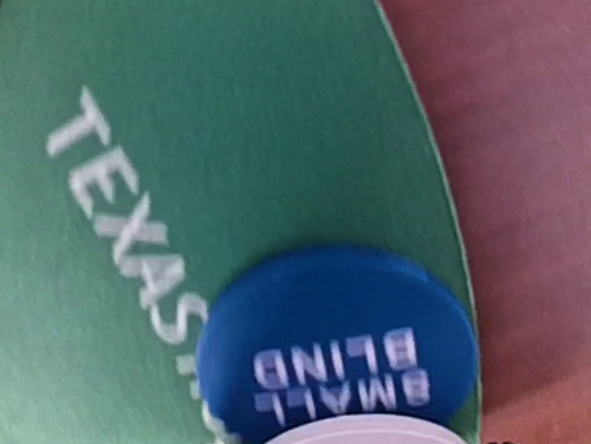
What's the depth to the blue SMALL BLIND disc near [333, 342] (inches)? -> Looks like 3.4 inches.
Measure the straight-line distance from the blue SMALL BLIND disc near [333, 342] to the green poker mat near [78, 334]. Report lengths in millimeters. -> approx 45 millimeters
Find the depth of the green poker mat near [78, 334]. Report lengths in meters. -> Looks like 0.090 meters.
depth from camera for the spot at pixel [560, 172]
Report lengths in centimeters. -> The camera is 7.9 centimeters from the spot at pixel [560, 172].
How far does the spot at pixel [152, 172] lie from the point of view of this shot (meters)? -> That's 0.077 meters.
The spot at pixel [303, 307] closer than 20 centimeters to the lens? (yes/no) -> yes
